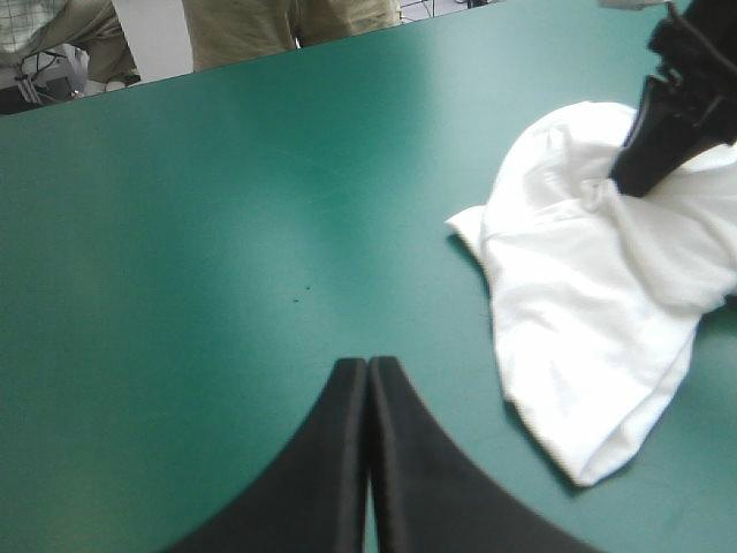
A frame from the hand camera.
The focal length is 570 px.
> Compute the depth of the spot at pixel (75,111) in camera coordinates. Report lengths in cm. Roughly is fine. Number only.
65
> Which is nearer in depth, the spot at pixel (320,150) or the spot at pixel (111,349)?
spot at pixel (111,349)
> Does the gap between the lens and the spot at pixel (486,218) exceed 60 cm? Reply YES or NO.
NO
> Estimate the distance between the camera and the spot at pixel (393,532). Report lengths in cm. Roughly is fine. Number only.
6
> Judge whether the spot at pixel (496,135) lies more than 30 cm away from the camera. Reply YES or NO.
YES
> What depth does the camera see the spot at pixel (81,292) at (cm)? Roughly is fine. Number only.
41
